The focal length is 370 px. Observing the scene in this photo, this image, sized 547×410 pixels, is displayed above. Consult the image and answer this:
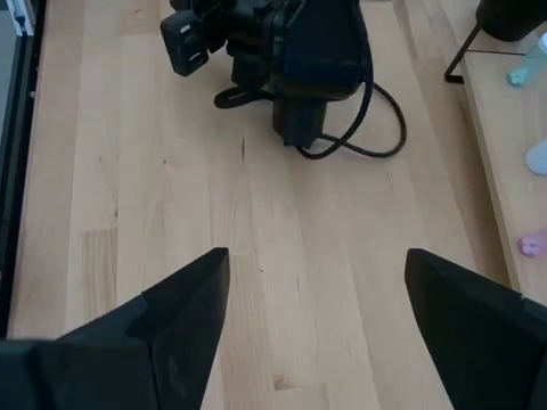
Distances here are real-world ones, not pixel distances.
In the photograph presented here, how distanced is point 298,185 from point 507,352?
0.358 meters

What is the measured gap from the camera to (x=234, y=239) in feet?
1.281

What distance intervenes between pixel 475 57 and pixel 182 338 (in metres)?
0.504

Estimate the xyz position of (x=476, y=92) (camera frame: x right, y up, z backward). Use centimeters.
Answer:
(24.1, 13.3, -42.7)

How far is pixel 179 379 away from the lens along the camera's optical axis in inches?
2.81

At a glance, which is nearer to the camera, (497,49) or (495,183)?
(495,183)

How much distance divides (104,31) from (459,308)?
1.741ft

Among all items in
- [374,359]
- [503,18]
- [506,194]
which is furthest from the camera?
[503,18]

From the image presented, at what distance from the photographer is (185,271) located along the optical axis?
0.088 meters

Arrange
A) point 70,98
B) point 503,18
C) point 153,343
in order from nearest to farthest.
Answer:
1. point 153,343
2. point 70,98
3. point 503,18

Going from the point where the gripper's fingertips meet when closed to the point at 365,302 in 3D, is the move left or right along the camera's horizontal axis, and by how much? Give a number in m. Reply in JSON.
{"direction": "right", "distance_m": 0.080}

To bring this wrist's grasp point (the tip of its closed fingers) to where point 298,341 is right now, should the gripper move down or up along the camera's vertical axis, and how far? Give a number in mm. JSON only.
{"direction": "down", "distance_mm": 114}

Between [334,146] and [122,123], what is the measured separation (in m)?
0.244

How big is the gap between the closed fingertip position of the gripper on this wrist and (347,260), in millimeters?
292

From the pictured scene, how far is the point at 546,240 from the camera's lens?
33.3 centimetres

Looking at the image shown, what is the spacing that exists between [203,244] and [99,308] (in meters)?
0.113

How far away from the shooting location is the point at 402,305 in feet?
1.240

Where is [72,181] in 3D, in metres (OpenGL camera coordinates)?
(-0.214, 0.025, -0.401)

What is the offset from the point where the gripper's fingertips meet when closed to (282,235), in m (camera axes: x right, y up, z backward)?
(-0.004, -0.014, -0.287)

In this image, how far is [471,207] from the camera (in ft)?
1.389

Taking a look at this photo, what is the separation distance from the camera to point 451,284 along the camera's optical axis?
0.080 m

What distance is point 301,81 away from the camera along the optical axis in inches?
11.60

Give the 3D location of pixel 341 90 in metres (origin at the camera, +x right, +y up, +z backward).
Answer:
(0.055, 0.093, -0.299)

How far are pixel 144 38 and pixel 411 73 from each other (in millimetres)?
353

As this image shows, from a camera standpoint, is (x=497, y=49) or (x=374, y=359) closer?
(x=374, y=359)

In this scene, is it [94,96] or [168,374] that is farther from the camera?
[94,96]

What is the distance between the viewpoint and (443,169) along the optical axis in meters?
0.440
